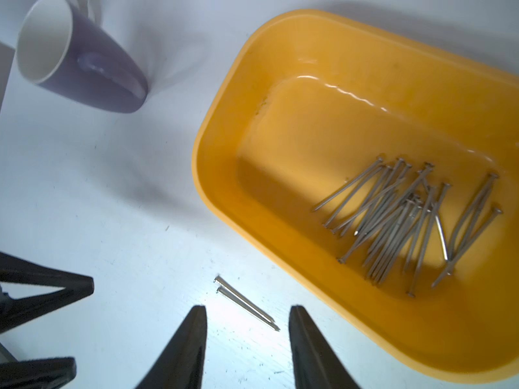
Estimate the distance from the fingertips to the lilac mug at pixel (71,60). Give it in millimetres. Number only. 246
